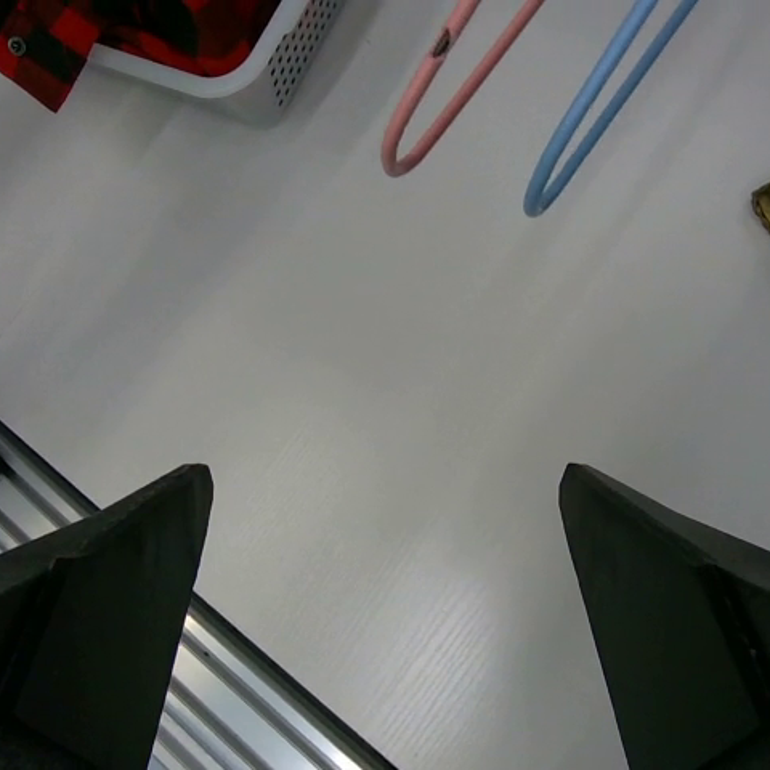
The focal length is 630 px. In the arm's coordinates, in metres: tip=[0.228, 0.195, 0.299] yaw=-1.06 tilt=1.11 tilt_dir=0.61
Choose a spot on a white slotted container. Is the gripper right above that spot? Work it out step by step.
White slotted container: at (257, 92)
Going straight down, the gripper lands at: (472, 516)
Gap right in the picture ~ -0.131 m
Gap up in the picture ~ 0.288 m
Picture right, in the arm's axes = (cos(yaw), sin(yaw)) = (cos(-1.06), sin(-1.06)) = (0.489, -0.872)
Picture up, in the arm's axes = (-sin(yaw), cos(yaw)) = (0.872, 0.489)
Move = gap right * picture right + gap up * picture up = -0.131 * (0.489, -0.872) + 0.288 * (0.872, 0.489) = (0.187, 0.255) m
New position = tip + move = (0.228, 0.195) + (0.187, 0.255) = (0.415, 0.450) m
Distance to move = sqrt(0.187**2 + 0.255**2) = 0.316 m
Lined up (within 0.02 m)? 0.316 >= 0.02, so no
